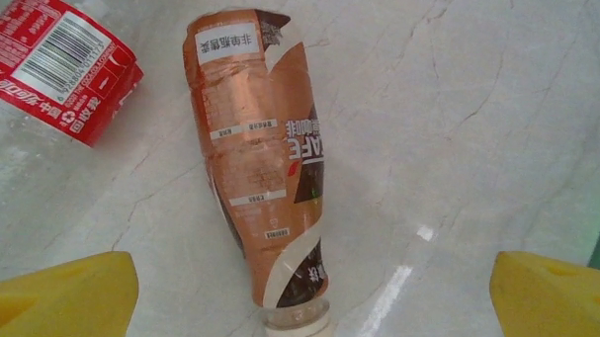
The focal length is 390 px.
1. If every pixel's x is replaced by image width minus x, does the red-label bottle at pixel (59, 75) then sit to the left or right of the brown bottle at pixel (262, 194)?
right
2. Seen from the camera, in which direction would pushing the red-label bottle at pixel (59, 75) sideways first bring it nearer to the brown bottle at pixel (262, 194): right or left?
right
